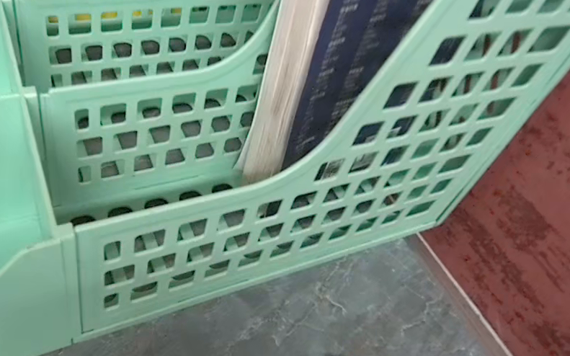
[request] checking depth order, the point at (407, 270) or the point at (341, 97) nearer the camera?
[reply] the point at (341, 97)
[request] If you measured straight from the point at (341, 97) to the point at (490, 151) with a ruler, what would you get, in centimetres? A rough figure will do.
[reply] 10 cm
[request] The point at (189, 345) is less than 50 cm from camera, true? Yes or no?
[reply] yes
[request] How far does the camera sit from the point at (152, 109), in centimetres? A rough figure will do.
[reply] 27 cm
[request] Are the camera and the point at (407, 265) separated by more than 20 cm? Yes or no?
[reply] yes
